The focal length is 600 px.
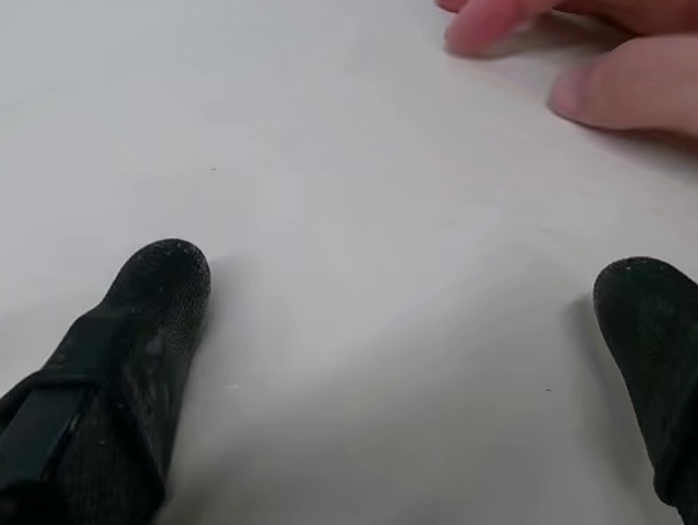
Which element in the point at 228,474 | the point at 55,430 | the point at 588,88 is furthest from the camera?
the point at 588,88

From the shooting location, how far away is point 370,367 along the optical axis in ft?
0.340

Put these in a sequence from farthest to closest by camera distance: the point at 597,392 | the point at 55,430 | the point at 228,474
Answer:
the point at 597,392
the point at 228,474
the point at 55,430

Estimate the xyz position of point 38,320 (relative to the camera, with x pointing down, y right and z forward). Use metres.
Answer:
(0.009, -0.050, 0.095)

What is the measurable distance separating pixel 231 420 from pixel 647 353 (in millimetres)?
61

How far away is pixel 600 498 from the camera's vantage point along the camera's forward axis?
91 mm

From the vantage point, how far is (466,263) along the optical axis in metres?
0.122

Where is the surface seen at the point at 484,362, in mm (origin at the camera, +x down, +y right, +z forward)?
(18, 24, 106)

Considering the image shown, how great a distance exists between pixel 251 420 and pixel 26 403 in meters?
0.035

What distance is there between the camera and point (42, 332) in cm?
9.3

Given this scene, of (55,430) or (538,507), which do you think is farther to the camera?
(538,507)

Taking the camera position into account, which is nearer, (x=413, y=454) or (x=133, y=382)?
(x=133, y=382)

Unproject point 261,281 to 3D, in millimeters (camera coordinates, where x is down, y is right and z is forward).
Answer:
(4, -17, 114)

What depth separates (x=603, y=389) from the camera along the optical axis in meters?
0.105

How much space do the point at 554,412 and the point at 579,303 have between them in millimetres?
27

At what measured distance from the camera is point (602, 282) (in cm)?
9.6

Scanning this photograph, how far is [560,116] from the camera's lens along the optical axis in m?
0.174

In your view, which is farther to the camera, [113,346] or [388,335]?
[388,335]

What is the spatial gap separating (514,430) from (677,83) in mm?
97

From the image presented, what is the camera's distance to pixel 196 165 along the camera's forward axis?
135 mm

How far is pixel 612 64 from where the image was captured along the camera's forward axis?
152 mm

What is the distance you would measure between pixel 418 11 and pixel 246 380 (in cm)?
16.8
